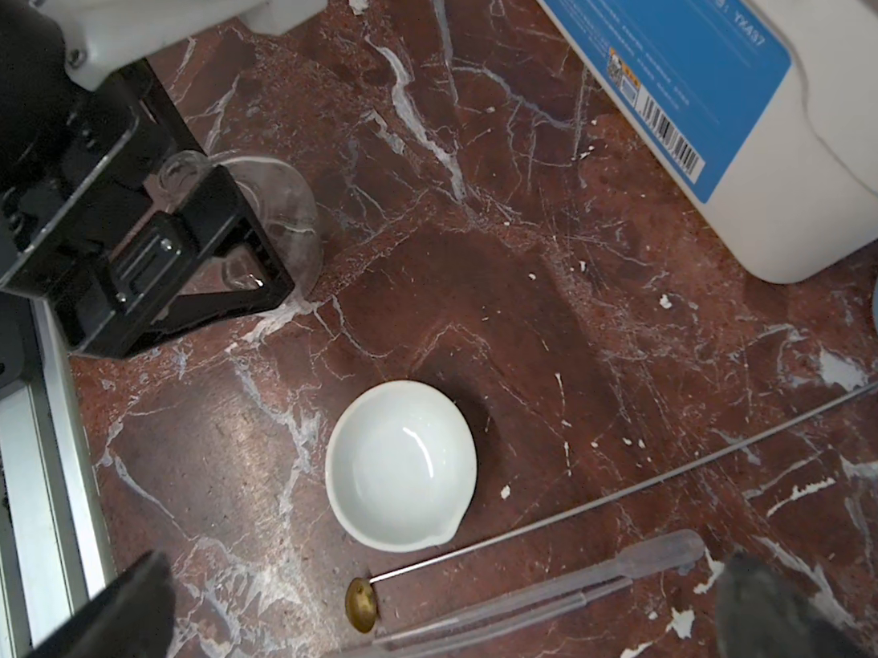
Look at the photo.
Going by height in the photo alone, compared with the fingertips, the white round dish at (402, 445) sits higher.
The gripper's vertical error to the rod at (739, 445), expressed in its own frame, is 0.083 m down.
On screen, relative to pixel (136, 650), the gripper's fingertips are higher.
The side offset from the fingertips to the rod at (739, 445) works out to 0.133 m to the right.
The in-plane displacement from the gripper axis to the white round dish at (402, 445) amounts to 0.014 m to the left and 0.090 m down.
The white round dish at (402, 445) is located 0.153 m from the end effector's fingertips.
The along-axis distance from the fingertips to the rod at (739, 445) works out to 0.114 m.
